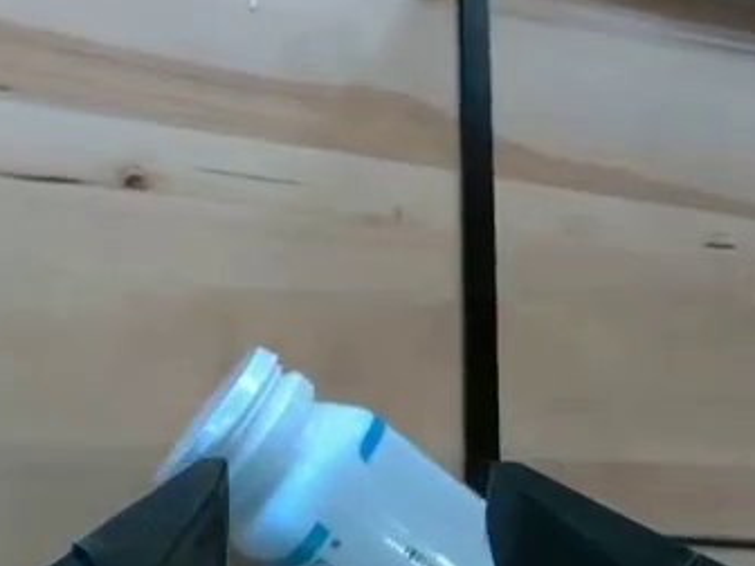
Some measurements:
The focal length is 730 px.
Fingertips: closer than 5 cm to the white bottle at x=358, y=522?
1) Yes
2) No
1)
